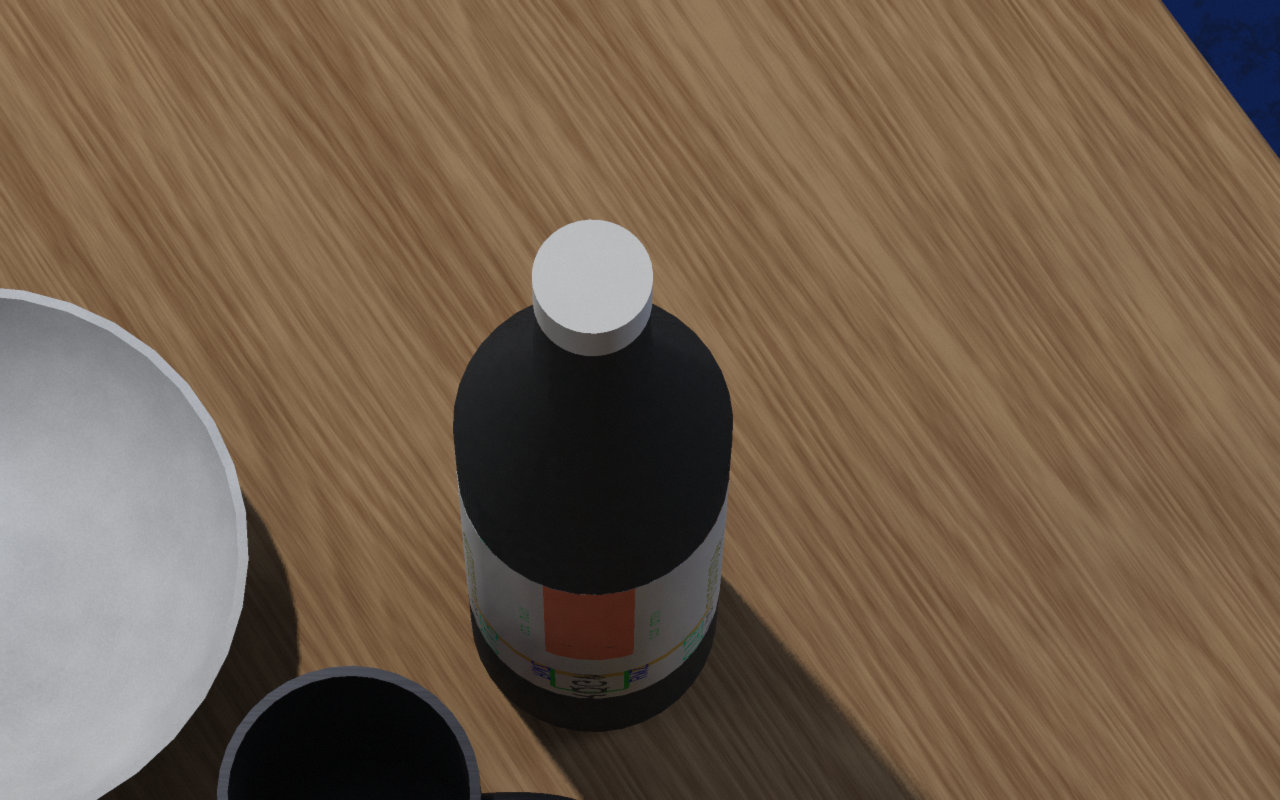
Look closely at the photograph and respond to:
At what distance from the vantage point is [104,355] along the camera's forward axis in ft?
4.67

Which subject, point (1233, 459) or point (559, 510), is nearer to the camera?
point (559, 510)

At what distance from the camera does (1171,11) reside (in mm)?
2422

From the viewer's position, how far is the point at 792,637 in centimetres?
143.3

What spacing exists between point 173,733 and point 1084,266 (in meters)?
0.33

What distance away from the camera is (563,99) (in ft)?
4.89

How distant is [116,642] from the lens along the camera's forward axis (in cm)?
142.6

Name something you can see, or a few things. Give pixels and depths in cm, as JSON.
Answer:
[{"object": "bottle", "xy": [593, 489], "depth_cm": 122.6}]

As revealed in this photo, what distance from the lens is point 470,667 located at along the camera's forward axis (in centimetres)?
142.9

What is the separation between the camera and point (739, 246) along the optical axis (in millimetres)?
1474

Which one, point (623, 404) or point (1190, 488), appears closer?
point (623, 404)

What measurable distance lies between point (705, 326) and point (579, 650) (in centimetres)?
16.6

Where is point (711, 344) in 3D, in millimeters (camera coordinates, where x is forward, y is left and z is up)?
(1464, -23, 17)

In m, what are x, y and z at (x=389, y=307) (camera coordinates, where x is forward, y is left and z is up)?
(1.467, 0.079, 0.029)

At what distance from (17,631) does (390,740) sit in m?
0.12

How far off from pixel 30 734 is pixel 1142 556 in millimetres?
347

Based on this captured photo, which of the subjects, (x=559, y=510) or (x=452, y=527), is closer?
(x=559, y=510)

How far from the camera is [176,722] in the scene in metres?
1.38
